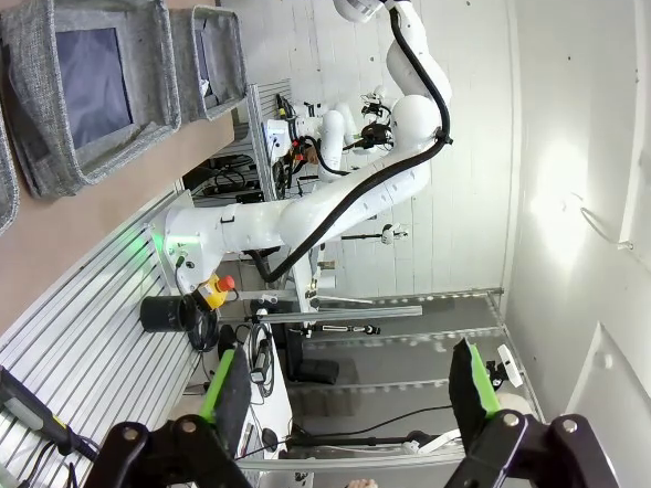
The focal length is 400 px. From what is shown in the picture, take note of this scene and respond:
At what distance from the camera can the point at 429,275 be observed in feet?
12.841

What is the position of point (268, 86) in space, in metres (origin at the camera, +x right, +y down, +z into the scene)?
(-0.323, -0.888, 2.132)

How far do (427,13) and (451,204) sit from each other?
68.86 inches

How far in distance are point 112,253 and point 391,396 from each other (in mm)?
2828

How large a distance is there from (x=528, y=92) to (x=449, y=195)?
120.6 cm

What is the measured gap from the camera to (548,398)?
272.3 cm

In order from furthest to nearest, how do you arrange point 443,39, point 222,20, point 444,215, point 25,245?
point 444,215
point 443,39
point 222,20
point 25,245

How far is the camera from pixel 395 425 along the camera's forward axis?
2.845 meters

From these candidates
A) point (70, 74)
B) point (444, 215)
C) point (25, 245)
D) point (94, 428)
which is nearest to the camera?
point (25, 245)

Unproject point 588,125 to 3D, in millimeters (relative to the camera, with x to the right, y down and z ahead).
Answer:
(1631, -749, 2045)

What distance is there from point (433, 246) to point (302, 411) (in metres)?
1.957

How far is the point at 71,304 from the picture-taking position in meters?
0.578

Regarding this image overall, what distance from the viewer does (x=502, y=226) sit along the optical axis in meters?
3.605

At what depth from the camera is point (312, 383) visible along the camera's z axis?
10.396 ft

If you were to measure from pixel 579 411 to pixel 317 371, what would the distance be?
1971mm

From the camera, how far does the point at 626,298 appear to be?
5.833 feet

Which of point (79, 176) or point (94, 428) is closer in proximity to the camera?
point (79, 176)

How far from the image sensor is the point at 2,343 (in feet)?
1.362

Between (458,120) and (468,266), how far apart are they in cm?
143.7

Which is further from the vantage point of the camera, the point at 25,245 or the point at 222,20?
the point at 222,20

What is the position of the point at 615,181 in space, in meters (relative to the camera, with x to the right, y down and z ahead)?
(1.630, -0.363, 1.832)

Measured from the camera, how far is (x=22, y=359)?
44.8cm

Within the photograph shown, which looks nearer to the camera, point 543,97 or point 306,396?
point 543,97
